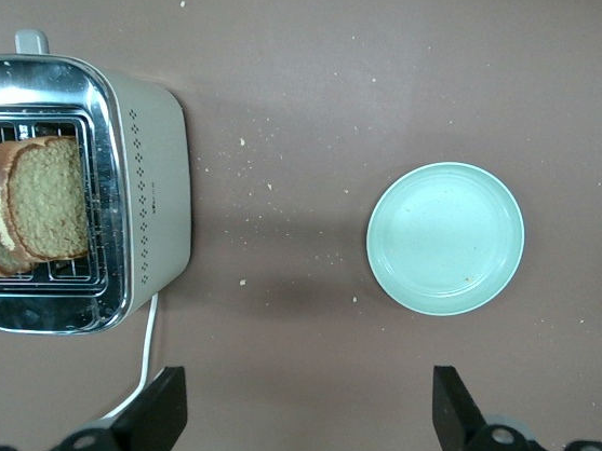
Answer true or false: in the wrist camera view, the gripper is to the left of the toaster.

False

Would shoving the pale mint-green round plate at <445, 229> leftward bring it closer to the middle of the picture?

Yes

